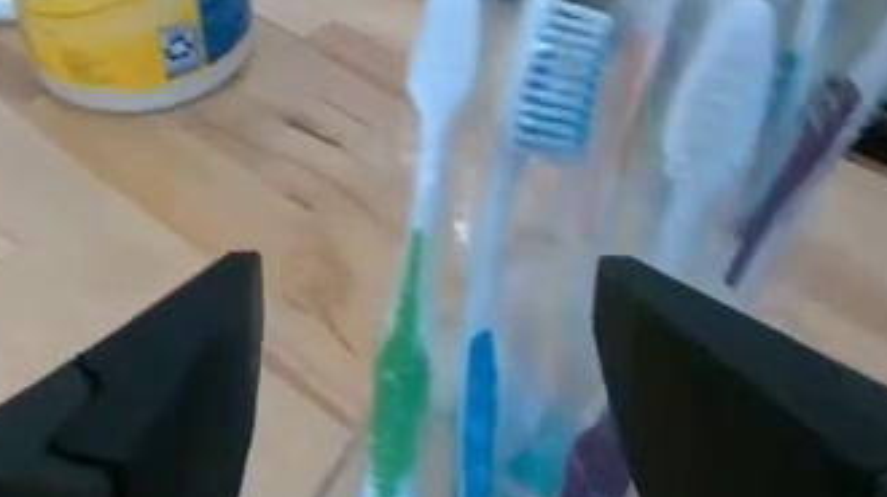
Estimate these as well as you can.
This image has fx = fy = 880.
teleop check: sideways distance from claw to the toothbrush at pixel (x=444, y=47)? 0.8cm to the right.
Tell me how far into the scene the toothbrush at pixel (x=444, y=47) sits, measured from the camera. I'd estimate 17.1cm.
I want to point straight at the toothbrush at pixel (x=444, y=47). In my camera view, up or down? Go up to aim at the toothbrush at pixel (x=444, y=47).
